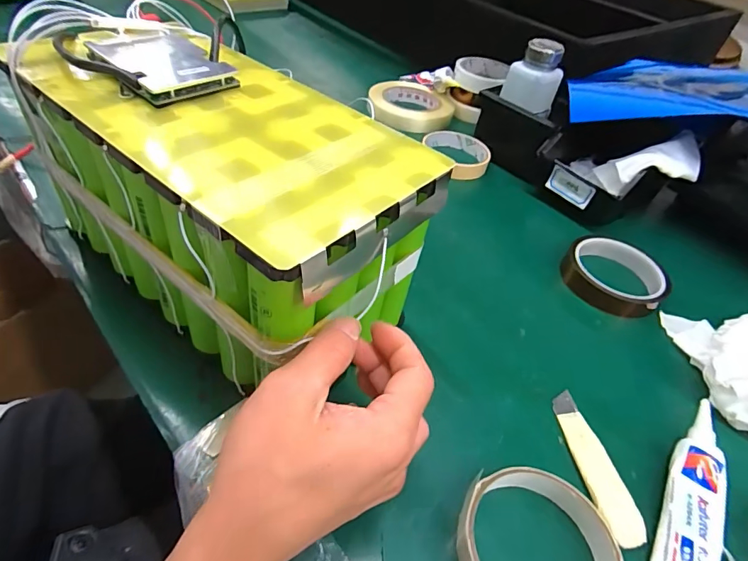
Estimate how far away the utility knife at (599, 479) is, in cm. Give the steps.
Edge pixels: (555, 397), (639, 546)
Physical size across the line of sight ≈ 11.3 cm
Size in pixels = √((639 - 555)² + (546 - 397)²) = 171 px
Focal length ≈ 430 px
Distance from the camera = focal length · physical size / size in pixels = 430 · 11.3 / 171 = 28.4 cm
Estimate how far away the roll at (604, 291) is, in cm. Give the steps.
Edge pixels: (566, 253), (662, 301)
Physical size across the line of sight ≈ 10.2 cm
Size in pixels = √((662 - 566)² + (301 - 253)²) = 107 px
Distance from the camera = focal length · physical size / size in pixels = 430 · 10.2 / 107 = 41.0 cm
